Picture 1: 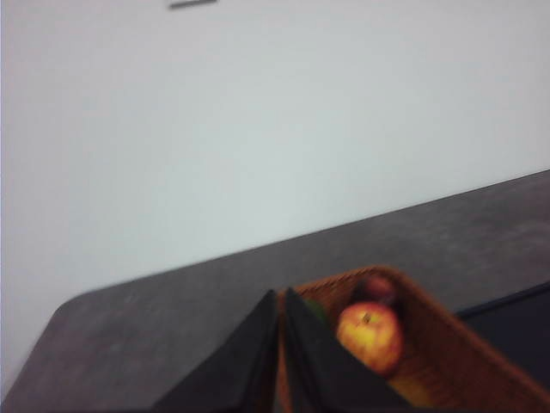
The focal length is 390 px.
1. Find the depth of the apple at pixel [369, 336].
38.4cm
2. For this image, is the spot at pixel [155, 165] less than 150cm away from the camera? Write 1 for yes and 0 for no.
1
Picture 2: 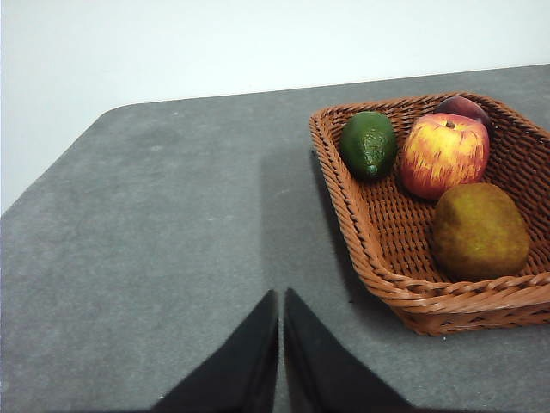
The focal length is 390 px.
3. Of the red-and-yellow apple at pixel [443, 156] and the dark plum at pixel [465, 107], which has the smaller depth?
The red-and-yellow apple
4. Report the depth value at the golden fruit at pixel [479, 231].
24.6cm
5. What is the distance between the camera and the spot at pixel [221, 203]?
39.6cm
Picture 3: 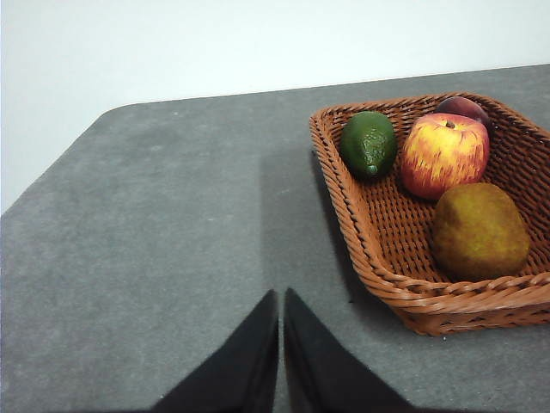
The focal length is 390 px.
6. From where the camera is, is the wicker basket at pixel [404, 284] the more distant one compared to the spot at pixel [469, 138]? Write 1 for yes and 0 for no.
0
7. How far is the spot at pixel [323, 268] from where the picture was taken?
30.5cm
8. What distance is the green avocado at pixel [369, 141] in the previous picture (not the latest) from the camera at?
36.1cm
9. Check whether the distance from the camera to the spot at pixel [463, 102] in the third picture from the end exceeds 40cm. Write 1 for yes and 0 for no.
1
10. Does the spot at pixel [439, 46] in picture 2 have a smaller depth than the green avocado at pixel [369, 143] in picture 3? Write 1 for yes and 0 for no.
0
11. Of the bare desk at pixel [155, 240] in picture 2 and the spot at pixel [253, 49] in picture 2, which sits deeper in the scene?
The spot at pixel [253, 49] in picture 2
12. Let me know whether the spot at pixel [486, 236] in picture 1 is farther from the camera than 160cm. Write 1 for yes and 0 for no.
0
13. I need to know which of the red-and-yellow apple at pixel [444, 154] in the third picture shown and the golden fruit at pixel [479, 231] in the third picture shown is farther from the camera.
The red-and-yellow apple
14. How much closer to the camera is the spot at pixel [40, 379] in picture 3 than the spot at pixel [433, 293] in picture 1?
31.4cm
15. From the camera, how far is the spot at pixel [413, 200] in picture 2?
35.3cm
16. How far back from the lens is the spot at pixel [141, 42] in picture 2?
64.6cm
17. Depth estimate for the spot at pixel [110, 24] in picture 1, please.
61.5cm
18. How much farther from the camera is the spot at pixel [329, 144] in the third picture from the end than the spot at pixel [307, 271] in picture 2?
46.8cm
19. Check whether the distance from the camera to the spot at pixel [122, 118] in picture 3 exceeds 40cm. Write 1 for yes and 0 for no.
1
